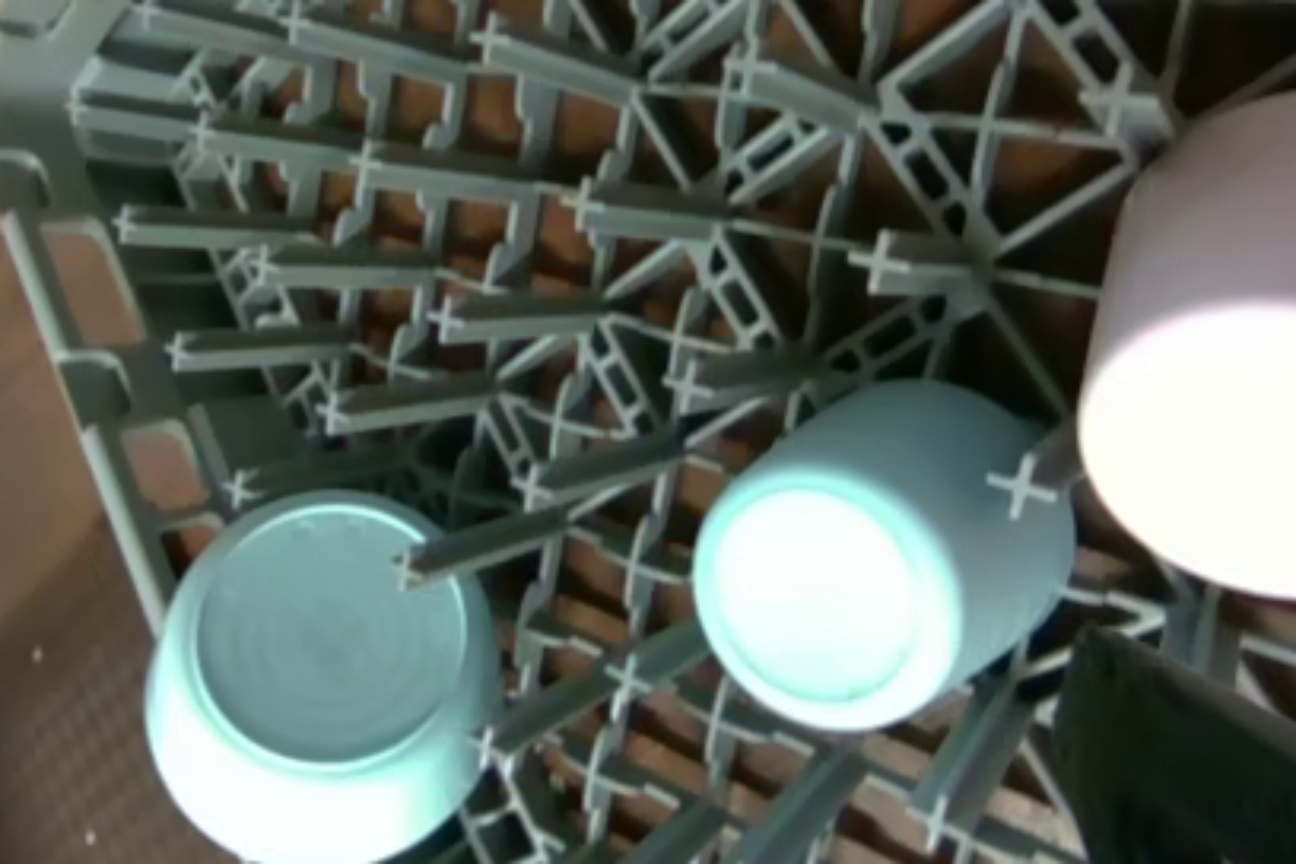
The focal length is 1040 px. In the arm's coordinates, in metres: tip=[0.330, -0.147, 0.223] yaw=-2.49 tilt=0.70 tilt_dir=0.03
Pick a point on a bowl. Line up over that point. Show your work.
Bowl: pixel (316, 684)
Spot straight below the gripper: (913, 502)
Offset right in the image ~ -0.170 m
Offset up in the image ~ -0.074 m
Image right, in the arm's axes = (cos(yaw), sin(yaw)) = (cos(-2.49), sin(-2.49)) = (-0.795, -0.606)
Image up, in the arm's axes = (-sin(yaw), cos(yaw)) = (0.606, -0.795)
Move = offset right * image right + offset up * image up = -0.170 * (-0.795, -0.606) + (-0.074) * (0.606, -0.795) = (0.090, 0.162) m
New position = tip + move = (0.330, -0.147) + (0.090, 0.162) = (0.420, 0.015) m
Distance to move = sqrt(0.090**2 + 0.162**2) = 0.185 m
Lined up to begin with (within 0.02 m)? 0.185 >= 0.02, so no
